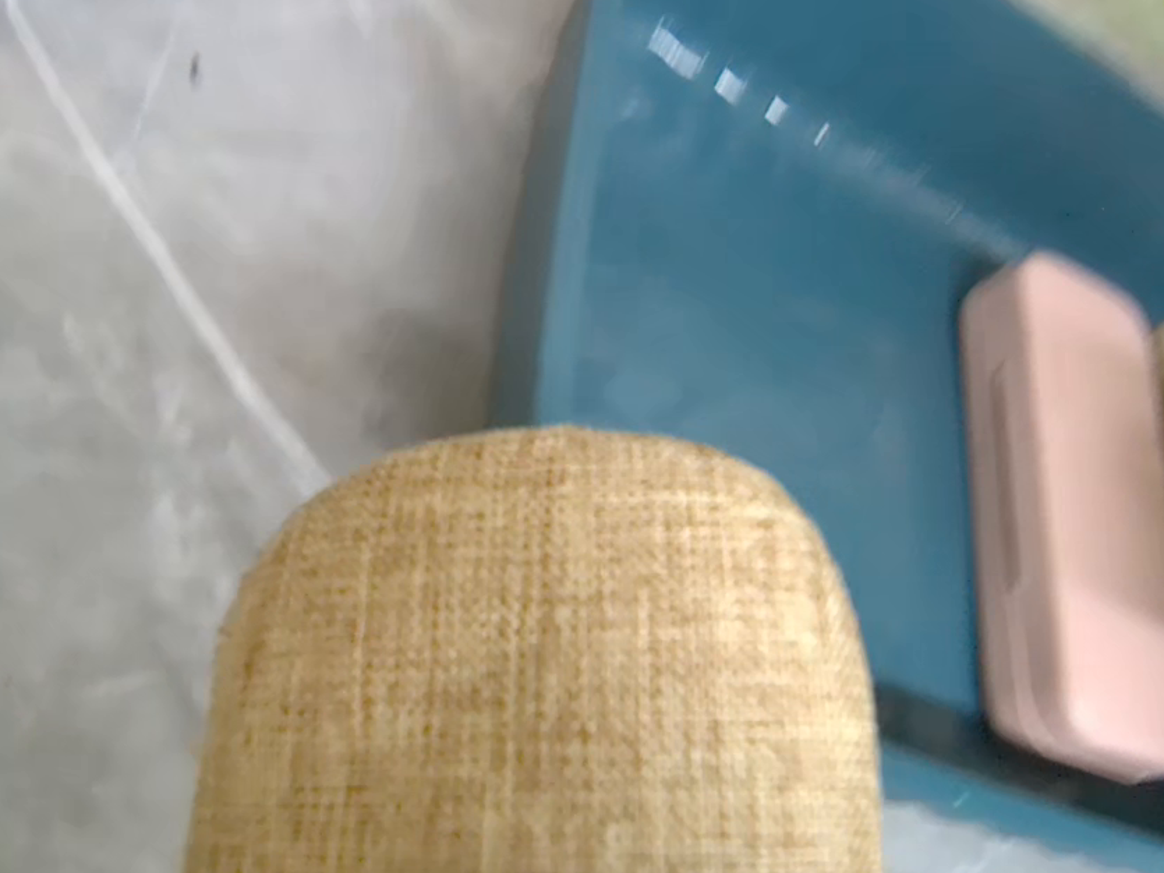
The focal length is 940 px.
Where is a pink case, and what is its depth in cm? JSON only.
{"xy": [1085, 610], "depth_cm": 29.1}
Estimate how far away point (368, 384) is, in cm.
24.6
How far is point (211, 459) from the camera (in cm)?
22.3
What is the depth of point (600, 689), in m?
0.076
